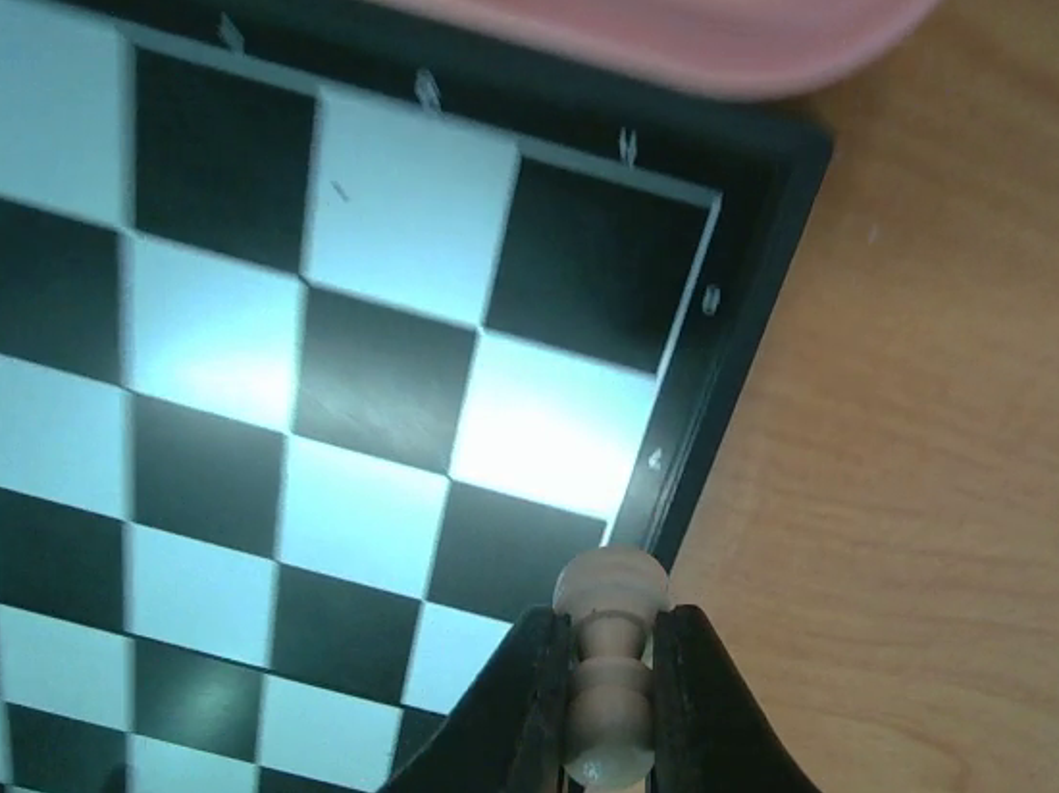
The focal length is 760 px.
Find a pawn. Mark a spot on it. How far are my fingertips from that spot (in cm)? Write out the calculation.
Where the fingertips would meet: at (615, 647), depth ≈ 9.5 cm
Pawn: at (613, 588), depth ≈ 9.5 cm
Forward = object depth − fingertip depth = 9.5 − 9.5 = 0.0 cm
Right of the fingertips ≈ 0.0 cm
Down from the fingertips ≈ -0.8 cm
Total distance = √(forward² + right² + down²) = √(0.0² + 0.0² + (-0.8)²) = 0.8 cm
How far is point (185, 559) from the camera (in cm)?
15.9
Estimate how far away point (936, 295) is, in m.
0.139
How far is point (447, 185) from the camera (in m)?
0.122
